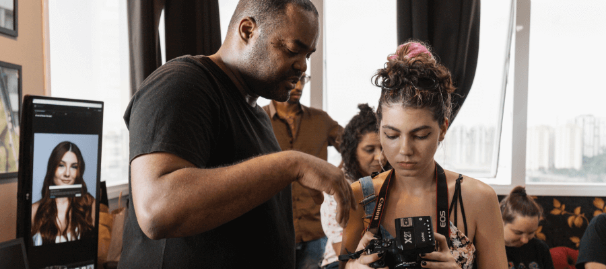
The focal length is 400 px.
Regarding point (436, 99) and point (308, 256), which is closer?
point (436, 99)

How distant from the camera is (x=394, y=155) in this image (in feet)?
4.42

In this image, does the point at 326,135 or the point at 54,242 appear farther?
the point at 326,135

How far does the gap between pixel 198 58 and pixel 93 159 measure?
5.03ft

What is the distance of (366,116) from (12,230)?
2034 millimetres

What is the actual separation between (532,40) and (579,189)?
50.3 inches

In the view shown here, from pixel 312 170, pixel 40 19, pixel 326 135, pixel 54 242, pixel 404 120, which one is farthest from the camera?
pixel 326 135

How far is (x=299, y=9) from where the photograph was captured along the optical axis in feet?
3.41

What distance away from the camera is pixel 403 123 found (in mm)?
1342

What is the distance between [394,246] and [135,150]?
72 centimetres

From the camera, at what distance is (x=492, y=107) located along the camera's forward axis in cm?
344

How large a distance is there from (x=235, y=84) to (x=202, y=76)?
0.55ft

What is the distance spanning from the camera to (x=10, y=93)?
206 cm

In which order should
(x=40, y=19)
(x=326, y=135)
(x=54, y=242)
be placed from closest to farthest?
1. (x=54, y=242)
2. (x=40, y=19)
3. (x=326, y=135)

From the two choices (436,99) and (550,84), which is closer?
(436,99)

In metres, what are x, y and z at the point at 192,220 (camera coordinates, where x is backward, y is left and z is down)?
(-0.70, 0.19, 0.15)

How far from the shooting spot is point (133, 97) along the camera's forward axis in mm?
861

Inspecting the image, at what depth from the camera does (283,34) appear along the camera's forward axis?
3.34ft

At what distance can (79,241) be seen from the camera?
82.7 inches

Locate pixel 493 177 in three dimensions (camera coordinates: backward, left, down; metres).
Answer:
(-3.50, -1.64, 0.37)

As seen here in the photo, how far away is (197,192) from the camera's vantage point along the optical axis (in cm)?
69

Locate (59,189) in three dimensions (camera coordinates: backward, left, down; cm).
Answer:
(-202, 122, 28)

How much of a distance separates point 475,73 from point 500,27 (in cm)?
55
